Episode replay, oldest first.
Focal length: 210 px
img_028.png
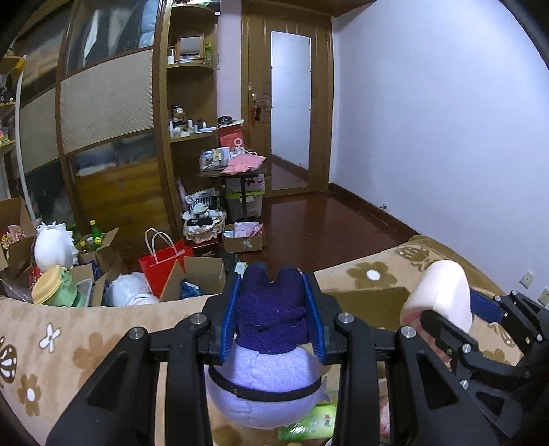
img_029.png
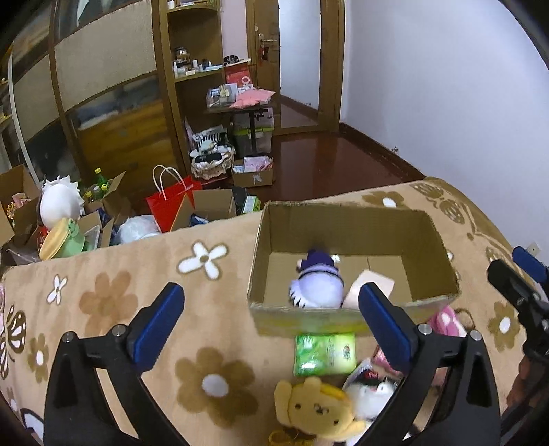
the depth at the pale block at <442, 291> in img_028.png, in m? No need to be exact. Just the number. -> 0.10
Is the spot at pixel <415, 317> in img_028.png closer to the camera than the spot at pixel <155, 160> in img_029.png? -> yes
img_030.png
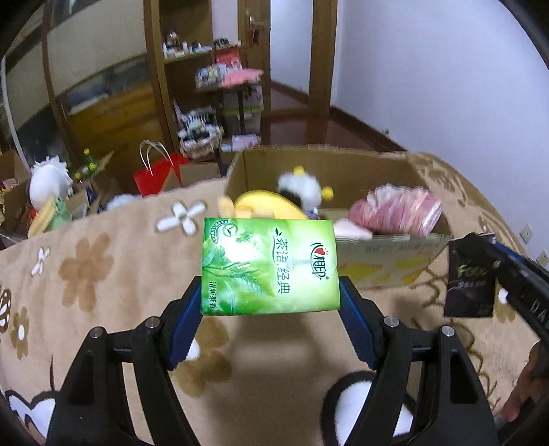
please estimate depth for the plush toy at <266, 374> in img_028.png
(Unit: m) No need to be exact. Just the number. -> 0.08
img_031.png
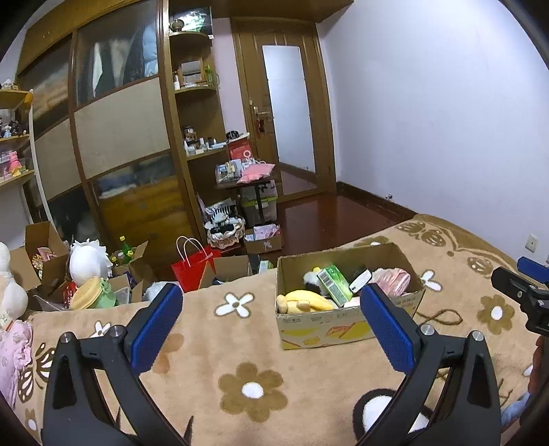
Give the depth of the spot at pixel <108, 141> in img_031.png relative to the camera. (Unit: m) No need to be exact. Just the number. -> 0.91
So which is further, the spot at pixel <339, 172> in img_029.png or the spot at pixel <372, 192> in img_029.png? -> spot at pixel <339, 172> in img_029.png
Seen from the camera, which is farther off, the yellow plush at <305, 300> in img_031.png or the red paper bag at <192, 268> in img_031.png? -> red paper bag
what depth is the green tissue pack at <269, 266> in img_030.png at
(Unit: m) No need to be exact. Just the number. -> 0.10
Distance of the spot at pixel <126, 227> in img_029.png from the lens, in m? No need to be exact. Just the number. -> 0.74
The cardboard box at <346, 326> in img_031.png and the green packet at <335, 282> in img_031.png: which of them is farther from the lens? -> green packet
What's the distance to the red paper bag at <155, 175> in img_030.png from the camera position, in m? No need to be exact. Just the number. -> 0.69
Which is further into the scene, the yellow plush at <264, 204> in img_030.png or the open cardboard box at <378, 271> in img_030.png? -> open cardboard box
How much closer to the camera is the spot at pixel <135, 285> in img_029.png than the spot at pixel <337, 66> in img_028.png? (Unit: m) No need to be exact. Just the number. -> 1.30
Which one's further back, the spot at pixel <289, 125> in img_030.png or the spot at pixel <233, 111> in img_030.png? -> spot at pixel <289, 125> in img_030.png
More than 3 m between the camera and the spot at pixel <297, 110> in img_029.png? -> no
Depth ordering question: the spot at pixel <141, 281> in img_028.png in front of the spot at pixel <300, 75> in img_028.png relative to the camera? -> yes
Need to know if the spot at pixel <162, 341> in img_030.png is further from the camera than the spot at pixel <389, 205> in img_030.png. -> no
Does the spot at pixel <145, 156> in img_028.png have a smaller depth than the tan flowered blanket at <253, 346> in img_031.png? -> no
